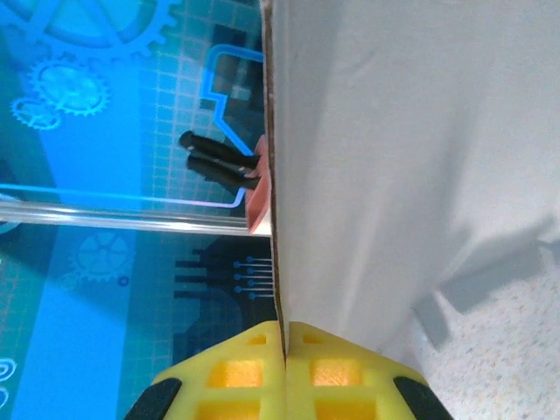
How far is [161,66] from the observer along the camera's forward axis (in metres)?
0.58

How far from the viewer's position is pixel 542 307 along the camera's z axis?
31.7 centimetres

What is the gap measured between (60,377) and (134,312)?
190 millimetres

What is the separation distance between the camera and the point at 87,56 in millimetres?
550

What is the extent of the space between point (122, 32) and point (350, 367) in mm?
606

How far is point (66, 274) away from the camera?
82.9 centimetres

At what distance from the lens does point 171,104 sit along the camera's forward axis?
651mm

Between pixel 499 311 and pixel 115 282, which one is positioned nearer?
pixel 499 311

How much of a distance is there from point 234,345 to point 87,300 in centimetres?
88.5

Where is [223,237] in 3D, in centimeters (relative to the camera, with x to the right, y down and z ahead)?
(-17.1, 7.1, 101.8)

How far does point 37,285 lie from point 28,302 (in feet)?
0.13

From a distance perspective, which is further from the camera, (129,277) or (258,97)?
(129,277)

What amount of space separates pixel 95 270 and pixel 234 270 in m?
0.35

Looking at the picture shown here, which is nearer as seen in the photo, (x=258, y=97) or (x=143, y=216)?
(x=258, y=97)

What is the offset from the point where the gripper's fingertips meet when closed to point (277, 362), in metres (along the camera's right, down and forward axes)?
(-0.002, -0.004, -0.024)

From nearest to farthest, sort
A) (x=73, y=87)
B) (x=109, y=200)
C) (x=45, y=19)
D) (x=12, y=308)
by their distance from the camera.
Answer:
(x=45, y=19), (x=73, y=87), (x=12, y=308), (x=109, y=200)

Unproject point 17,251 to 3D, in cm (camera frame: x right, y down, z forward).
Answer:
(-63.7, 9.2, 81.9)

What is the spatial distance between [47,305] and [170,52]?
0.64 meters

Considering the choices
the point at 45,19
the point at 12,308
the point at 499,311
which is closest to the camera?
the point at 499,311

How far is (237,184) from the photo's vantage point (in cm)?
53.0

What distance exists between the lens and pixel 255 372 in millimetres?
73

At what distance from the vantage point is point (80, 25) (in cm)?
50.7

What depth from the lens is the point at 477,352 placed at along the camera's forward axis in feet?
1.23

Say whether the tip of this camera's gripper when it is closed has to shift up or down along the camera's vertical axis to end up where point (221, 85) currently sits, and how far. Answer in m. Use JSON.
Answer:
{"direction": "up", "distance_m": 0.269}

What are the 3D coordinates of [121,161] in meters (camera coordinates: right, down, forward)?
(-0.362, -0.118, 0.771)

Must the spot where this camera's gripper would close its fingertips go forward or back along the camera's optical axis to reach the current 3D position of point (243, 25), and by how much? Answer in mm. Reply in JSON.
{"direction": "forward", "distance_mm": 438}

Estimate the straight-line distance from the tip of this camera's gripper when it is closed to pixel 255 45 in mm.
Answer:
564
